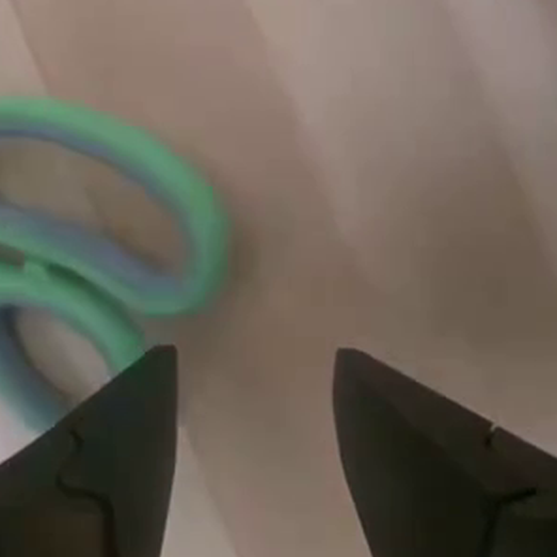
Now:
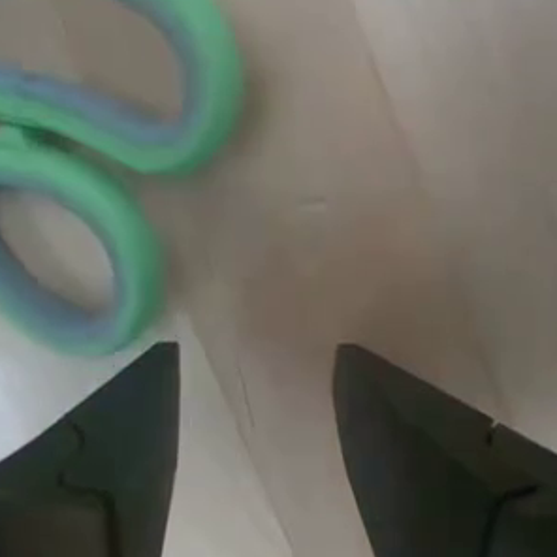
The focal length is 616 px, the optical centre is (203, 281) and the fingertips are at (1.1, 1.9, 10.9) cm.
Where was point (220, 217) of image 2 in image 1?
[212, 349]
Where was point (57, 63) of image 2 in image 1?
[76, 218]
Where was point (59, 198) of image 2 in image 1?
[74, 324]
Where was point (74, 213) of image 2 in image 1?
[86, 338]
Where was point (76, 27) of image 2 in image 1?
[93, 191]
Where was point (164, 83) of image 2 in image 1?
[166, 243]
